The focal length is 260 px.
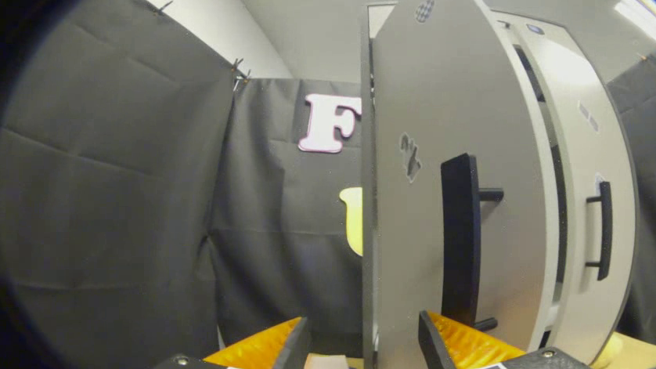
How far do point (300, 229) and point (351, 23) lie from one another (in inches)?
87.80

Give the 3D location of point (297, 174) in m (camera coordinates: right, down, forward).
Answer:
(-0.123, -0.046, 0.980)

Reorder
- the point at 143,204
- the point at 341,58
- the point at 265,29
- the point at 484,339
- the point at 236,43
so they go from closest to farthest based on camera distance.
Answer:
the point at 484,339 < the point at 143,204 < the point at 236,43 < the point at 265,29 < the point at 341,58

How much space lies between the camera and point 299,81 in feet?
3.841

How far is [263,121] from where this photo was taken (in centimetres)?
106.2

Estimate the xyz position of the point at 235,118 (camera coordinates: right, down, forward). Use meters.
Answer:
(-0.429, -0.339, 1.055)

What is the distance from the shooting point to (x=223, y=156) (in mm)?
982

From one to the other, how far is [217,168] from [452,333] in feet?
3.343

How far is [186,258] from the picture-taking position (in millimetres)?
745

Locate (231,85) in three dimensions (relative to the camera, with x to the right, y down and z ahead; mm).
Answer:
(-492, -557, 1092)

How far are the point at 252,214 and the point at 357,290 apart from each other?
494 millimetres

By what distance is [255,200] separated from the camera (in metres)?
0.926

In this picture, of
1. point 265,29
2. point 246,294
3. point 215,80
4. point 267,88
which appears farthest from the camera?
point 265,29

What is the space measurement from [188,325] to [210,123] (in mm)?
893

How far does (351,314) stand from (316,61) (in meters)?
2.850

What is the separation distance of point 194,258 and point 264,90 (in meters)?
0.902

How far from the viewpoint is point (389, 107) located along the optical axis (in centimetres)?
33.9

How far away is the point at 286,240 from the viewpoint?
34.51 inches

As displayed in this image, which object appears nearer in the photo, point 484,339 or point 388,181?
point 484,339

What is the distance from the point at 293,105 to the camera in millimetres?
1109

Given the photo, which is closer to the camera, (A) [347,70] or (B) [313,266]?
(B) [313,266]

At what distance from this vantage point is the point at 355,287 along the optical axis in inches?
31.78

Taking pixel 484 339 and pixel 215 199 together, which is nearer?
pixel 484 339
